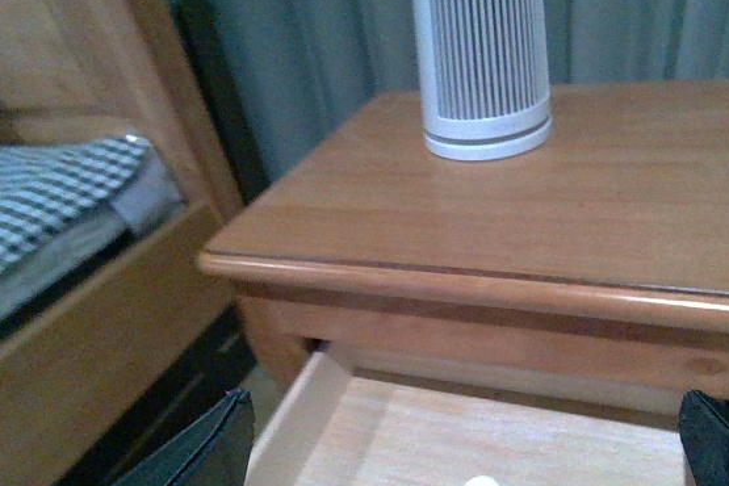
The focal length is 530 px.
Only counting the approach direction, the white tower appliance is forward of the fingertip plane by 16.1 in.
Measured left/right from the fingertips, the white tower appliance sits 1.6 in right.
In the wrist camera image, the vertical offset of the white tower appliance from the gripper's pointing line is 1.8 in up.
